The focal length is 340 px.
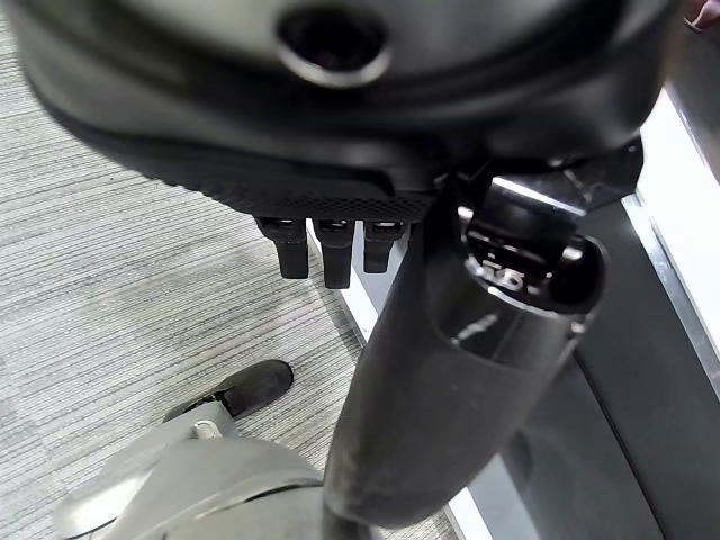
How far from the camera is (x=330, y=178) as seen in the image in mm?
67

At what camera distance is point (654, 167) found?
0.225 metres

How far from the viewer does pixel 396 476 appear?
0.310 ft

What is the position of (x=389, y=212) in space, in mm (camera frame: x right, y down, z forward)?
(3, -17, 82)

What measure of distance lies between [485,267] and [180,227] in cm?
66.2

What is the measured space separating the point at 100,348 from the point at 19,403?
4.94 inches

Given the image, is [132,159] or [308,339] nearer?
[132,159]

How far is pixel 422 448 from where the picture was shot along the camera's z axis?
3.35 inches

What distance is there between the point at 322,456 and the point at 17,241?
0.607 metres

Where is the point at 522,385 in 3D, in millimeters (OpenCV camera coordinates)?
(30, 21, 70)

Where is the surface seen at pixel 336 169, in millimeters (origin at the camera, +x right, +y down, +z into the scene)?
(-7, -21, 64)

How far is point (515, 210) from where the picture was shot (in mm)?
62

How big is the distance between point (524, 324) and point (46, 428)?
709mm

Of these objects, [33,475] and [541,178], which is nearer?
[541,178]

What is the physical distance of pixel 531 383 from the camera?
0.070m

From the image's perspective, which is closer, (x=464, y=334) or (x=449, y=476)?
(x=464, y=334)

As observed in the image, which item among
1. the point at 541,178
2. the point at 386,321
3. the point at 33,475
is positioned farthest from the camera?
the point at 33,475

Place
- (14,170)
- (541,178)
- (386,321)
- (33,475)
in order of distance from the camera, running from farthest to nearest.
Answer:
(14,170), (33,475), (386,321), (541,178)

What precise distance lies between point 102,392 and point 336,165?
654mm

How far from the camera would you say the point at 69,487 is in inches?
19.50

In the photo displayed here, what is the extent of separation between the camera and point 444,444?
8.2cm

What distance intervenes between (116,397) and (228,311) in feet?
0.681

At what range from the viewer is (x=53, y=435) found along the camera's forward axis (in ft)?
1.641
